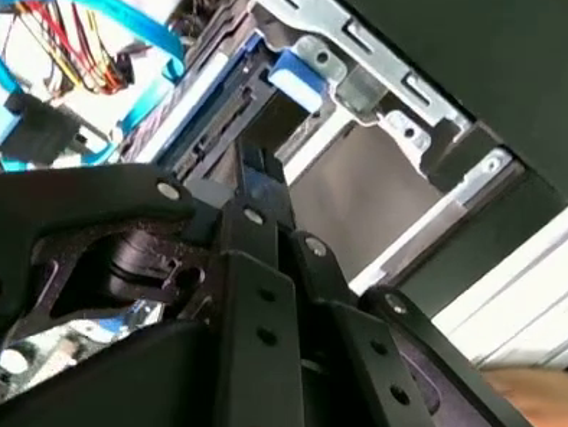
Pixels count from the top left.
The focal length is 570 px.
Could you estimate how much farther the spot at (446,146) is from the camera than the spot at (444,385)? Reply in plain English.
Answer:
Roughly 6.1 centimetres.
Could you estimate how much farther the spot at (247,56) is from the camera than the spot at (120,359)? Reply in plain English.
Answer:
Roughly 10.0 centimetres.
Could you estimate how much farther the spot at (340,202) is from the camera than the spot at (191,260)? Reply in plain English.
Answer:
Roughly 17.2 centimetres.
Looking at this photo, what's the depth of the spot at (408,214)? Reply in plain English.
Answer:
I'd say 22.2 centimetres.
